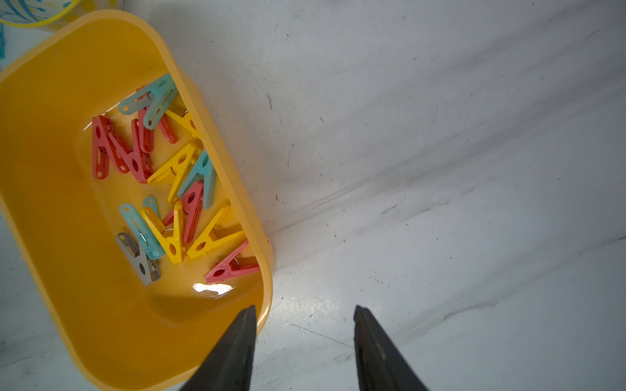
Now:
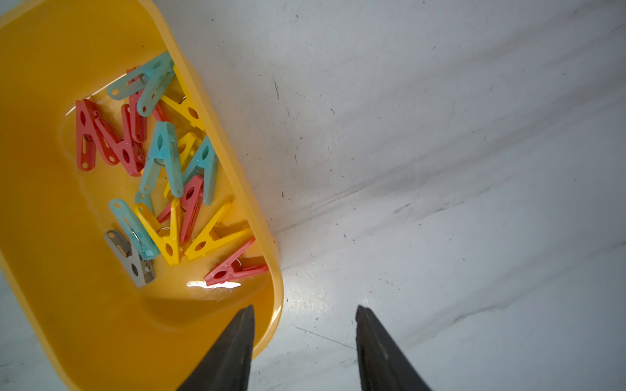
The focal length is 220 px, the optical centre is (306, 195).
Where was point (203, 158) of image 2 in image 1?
[203, 166]
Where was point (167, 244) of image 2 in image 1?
[171, 244]
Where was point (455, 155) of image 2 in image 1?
[439, 158]
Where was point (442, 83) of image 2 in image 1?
[424, 90]
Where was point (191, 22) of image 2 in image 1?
[193, 44]
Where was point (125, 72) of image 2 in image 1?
[135, 91]
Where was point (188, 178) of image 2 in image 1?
[190, 184]
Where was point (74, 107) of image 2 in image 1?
[91, 122]
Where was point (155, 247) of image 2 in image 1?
[160, 248]
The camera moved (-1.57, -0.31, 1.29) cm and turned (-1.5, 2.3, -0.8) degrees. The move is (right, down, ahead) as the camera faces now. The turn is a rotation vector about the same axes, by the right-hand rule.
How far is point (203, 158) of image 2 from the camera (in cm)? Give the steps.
Same point in image 1: (203, 166)
Lens distortion: small
With the camera's turn undone = (203, 166) rotated by (1.5, -2.3, 0.8) degrees = (192, 158)
Parallax in x = 192 - 203 = -11 px
Pixels from centre = 192 - 306 = -114 px
Depth = (focal length * move right - pixels from centre * move ahead) / parallax = (220 * (-1.57) - (-114) * 1.29) / (-11) = (-345.4 - (-147.06)) / (-11) = -198.34 / (-11) = 18.0 cm
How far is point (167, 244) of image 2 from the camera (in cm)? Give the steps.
Same point in image 1: (171, 244)
Lens distortion: small
With the camera's turn undone = (171, 244) rotated by (1.5, -2.3, 0.8) degrees = (159, 237)
Parallax in x = 159 - 167 = -8 px, too small to triangulate
Estimated depth ≈ 18.7 cm
